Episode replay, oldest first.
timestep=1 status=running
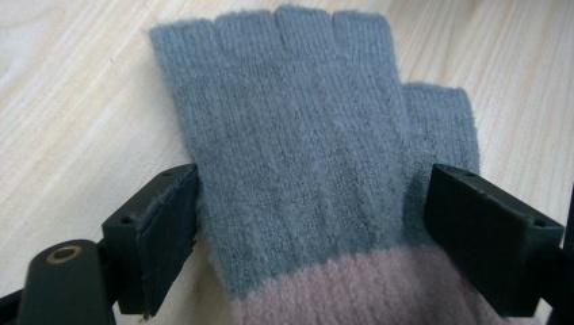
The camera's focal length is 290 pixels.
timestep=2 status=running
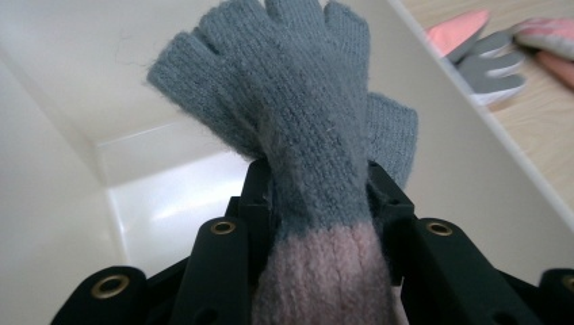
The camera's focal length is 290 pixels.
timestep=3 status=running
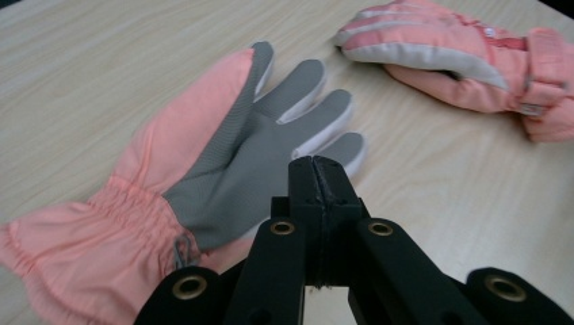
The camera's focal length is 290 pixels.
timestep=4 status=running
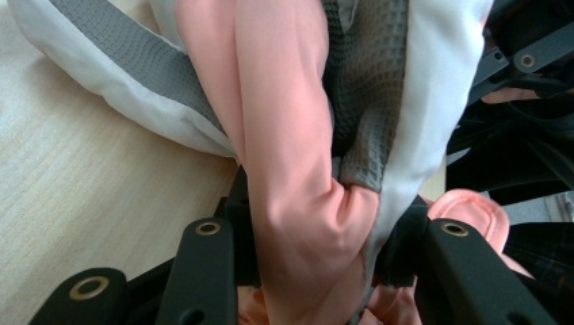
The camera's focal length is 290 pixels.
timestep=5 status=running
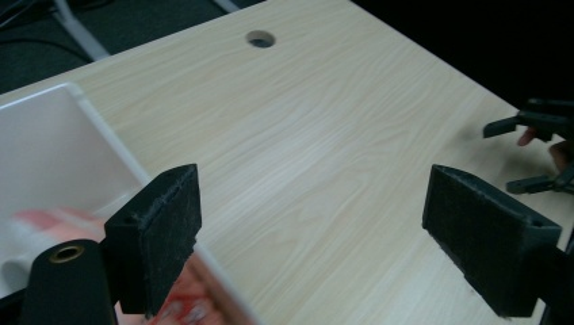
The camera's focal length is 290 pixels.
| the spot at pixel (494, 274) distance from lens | 0.07 m |
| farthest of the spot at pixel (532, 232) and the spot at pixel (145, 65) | The spot at pixel (145, 65) |
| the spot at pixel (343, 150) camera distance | 0.39 m |
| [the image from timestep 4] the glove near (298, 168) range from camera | 0.06 m |
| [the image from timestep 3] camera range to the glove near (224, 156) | 0.16 m |
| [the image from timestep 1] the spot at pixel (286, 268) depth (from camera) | 0.08 m |
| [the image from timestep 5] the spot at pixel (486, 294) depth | 0.07 m |
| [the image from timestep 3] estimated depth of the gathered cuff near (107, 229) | 0.14 m |
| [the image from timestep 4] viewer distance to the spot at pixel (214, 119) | 0.08 m |
